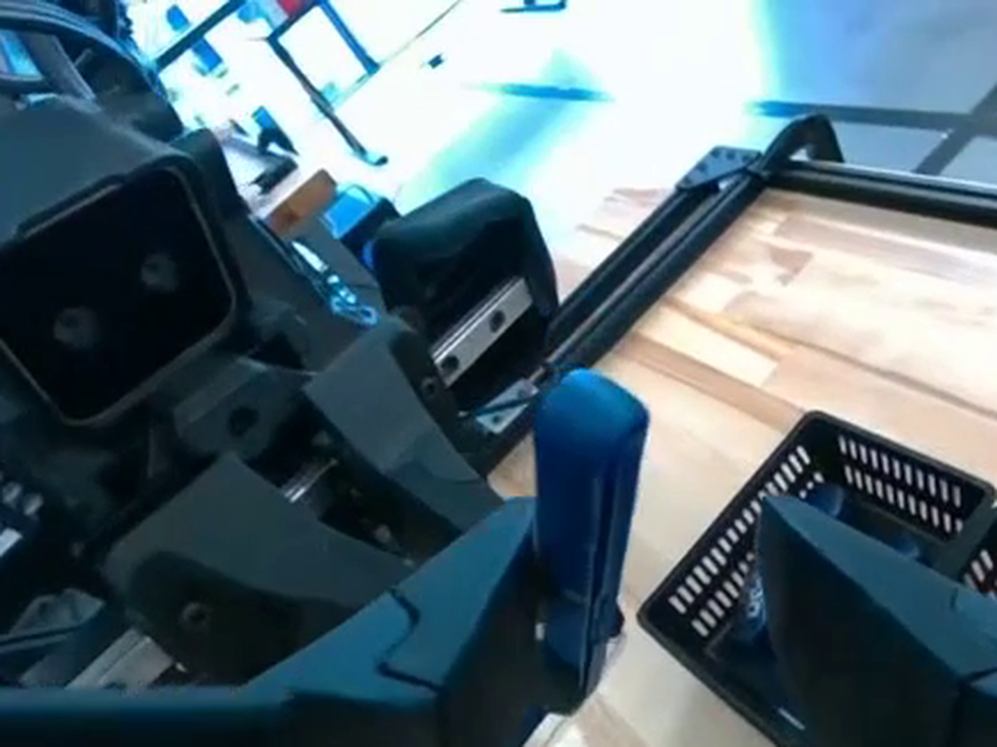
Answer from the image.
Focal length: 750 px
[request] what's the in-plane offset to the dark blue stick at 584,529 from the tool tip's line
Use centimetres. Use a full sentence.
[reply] In the plane at right angles to the fingers, the tool must move to align with the dark blue stick at 584,529 by 1.2 cm left and 1.1 cm up.
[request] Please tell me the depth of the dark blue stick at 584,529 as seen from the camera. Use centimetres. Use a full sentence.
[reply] The depth of the dark blue stick at 584,529 is 8.9 cm.
